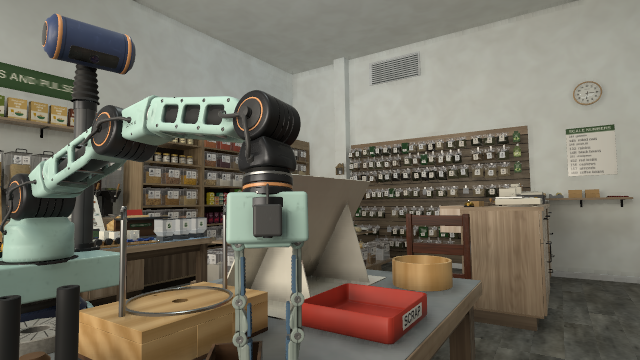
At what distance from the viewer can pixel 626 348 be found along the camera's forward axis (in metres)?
2.430

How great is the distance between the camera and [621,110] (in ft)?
14.580

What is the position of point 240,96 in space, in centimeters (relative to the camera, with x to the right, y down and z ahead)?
(-133.6, -140.3, 608.3)

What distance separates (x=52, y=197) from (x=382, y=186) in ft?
18.277

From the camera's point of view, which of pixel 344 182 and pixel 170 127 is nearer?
pixel 170 127

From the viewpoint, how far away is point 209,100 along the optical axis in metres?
0.504

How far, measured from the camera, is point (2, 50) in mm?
3471

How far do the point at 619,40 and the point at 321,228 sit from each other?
214.95 inches

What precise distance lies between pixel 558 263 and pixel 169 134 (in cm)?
545.8

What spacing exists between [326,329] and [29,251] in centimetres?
67.3

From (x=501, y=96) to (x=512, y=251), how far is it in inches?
121.76

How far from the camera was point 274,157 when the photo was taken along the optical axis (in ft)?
1.416

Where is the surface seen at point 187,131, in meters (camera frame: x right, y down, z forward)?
(-0.192, -0.070, 0.526)

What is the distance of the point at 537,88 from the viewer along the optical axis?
494.7 centimetres

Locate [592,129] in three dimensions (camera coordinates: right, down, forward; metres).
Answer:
(3.451, -0.640, 4.586)

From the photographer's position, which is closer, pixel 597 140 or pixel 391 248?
pixel 597 140

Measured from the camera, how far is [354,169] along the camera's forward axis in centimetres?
627.5

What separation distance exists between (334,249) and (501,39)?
5437 mm

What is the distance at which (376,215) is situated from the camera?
6.089 meters

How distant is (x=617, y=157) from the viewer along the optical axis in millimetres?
4445

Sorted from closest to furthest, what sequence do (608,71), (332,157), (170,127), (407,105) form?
(170,127), (608,71), (407,105), (332,157)

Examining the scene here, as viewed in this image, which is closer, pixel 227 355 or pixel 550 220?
pixel 227 355

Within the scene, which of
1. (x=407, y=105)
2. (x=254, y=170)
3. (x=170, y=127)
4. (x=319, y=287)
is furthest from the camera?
(x=407, y=105)
